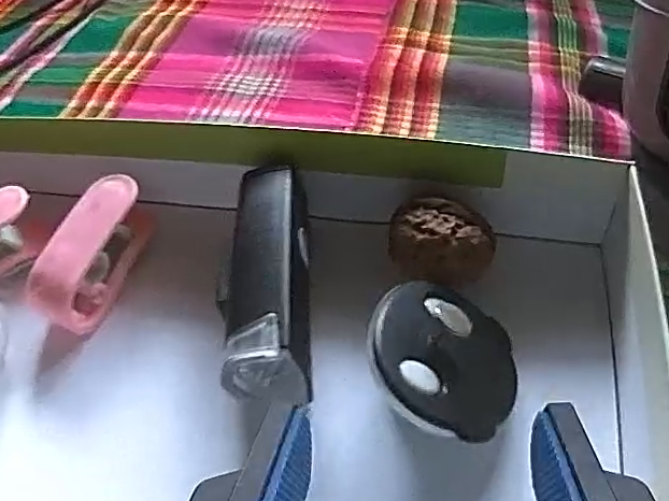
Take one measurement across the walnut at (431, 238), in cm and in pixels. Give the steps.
Real size ≈ 2.9 cm
Edge pixels: (389, 232), (494, 248)
Size in the image = √((494 − 389)² + (248 − 232)²) = 106 px
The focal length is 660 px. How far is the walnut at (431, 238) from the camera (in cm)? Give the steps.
Depth = focal length × real size / size in the image = 660 × 2.9 / 106 = 18.1 cm
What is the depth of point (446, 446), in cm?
16.1
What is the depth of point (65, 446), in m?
0.154
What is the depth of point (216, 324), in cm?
18.3
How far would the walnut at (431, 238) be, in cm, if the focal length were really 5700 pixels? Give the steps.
Depth = focal length × real size / size in the image = 5700 × 2.9 / 106 = 155.9 cm
